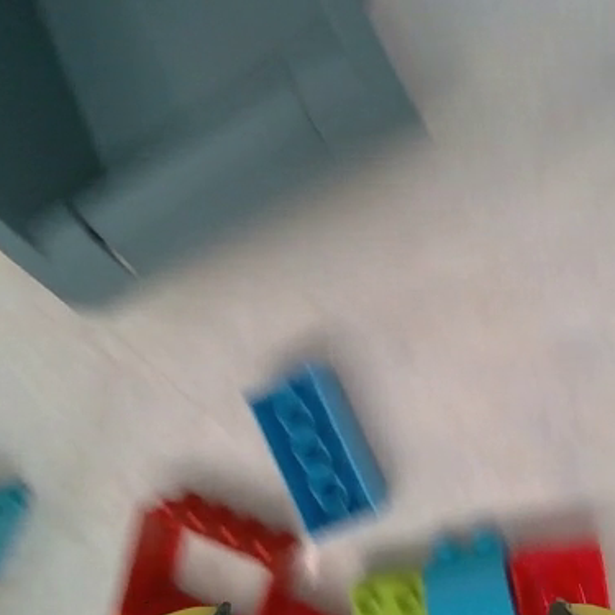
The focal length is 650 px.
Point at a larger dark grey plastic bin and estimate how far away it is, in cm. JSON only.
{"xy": [102, 135], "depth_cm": 29.8}
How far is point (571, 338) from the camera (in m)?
0.244
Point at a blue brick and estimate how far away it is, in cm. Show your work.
Location: (314, 435)
Opposite edges: (287, 376), (350, 517)
Apparent size = √((350 − 287)² + (517 − 376)²) = 154 px
True size ≈ 6.1 cm
Depth = focal length × true size / apparent size = 650 × 6.1 / 154 = 25.7 cm
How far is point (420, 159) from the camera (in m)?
0.257
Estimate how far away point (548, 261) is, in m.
0.245
